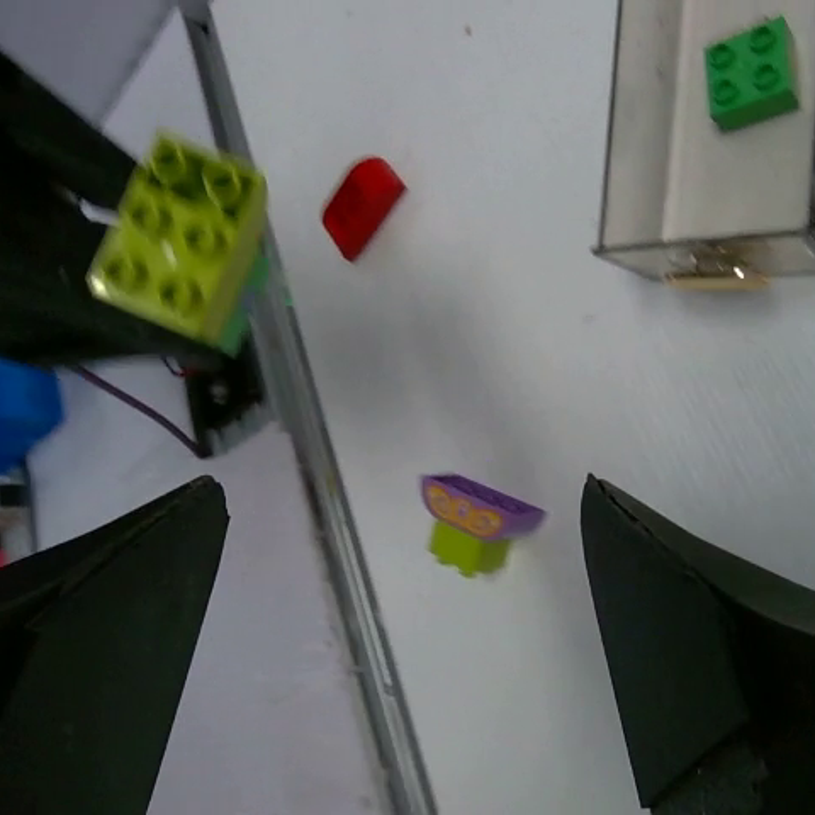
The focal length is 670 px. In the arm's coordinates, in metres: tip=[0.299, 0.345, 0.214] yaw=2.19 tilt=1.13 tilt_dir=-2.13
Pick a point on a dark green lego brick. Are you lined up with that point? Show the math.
Dark green lego brick: pixel (749, 67)
Where the gripper would land if lowered vertically: (690, 489)
Error right in the image ~ 0.039 m
Error up in the image ~ 0.175 m
Image right, in the arm's axes = (cos(yaw), sin(yaw)) = (cos(2.19), sin(2.19)) = (-0.580, 0.814)
Image up, in the arm's axes = (-sin(yaw), cos(yaw)) = (-0.814, -0.580)
Move = error right * image right + error up * image up = 0.039 * (-0.580, 0.814) + 0.175 * (-0.814, -0.580) = (-0.165, -0.070) m
New position = tip + move = (0.299, 0.345) + (-0.165, -0.070) = (0.134, 0.275) m
Distance to move = sqrt((-0.165)**2 + (-0.070)**2) = 0.179 m
Lined up (within 0.02 m)? 0.179 >= 0.02, so no
